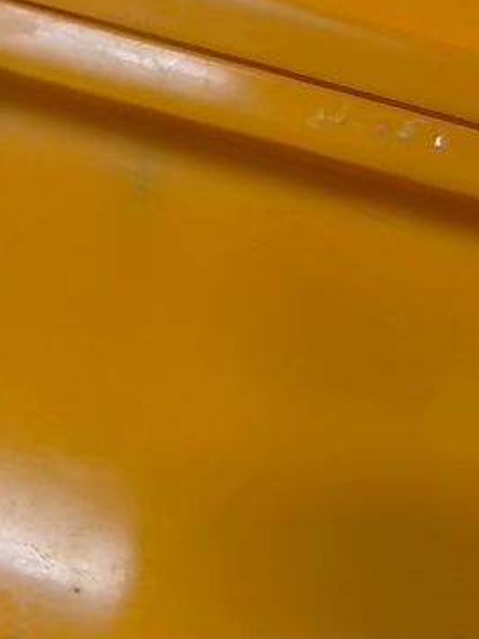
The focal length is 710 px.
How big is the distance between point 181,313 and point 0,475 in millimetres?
99

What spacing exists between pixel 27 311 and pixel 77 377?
3.0 cm

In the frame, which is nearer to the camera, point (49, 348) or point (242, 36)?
point (242, 36)

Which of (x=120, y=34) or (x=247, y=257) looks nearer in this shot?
(x=120, y=34)

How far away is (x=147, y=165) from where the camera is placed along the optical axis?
0.24 m

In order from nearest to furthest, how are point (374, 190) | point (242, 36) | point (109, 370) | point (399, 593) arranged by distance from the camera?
point (242, 36), point (374, 190), point (109, 370), point (399, 593)

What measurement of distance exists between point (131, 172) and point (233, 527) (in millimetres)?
142

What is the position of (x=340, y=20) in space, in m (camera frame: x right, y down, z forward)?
(0.024, -0.070, 0.169)

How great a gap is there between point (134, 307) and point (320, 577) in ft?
0.44

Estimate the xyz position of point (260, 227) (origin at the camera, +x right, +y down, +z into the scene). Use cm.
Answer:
(0.7, -3.1, 24.5)

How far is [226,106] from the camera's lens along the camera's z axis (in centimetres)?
17.5

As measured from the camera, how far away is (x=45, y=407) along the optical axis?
26.5 centimetres

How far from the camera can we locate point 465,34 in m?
0.23

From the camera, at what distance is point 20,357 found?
260 millimetres

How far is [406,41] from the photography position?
17.0cm

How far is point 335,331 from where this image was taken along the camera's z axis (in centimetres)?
25.5

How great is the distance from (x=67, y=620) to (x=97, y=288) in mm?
146

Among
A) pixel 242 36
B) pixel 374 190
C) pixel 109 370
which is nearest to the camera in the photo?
pixel 242 36

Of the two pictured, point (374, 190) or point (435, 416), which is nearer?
point (374, 190)

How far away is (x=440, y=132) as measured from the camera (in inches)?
6.85

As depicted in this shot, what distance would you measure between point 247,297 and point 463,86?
0.351ft

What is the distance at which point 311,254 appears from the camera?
0.812 ft

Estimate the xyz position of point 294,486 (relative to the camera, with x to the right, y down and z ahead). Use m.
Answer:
(0.021, 0.066, 0.272)
